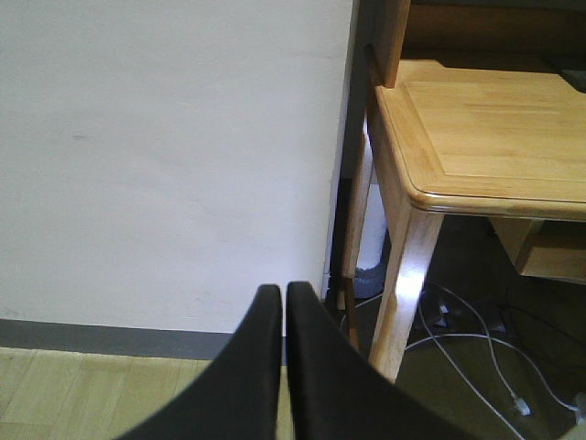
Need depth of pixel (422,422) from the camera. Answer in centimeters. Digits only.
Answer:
6.1
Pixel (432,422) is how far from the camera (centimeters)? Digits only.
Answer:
6.1
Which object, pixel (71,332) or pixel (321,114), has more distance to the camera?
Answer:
pixel (71,332)
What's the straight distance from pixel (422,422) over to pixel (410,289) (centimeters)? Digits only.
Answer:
55.9
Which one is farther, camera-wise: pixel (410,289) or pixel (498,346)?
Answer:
pixel (498,346)
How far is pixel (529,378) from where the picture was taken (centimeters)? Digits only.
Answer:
115.1
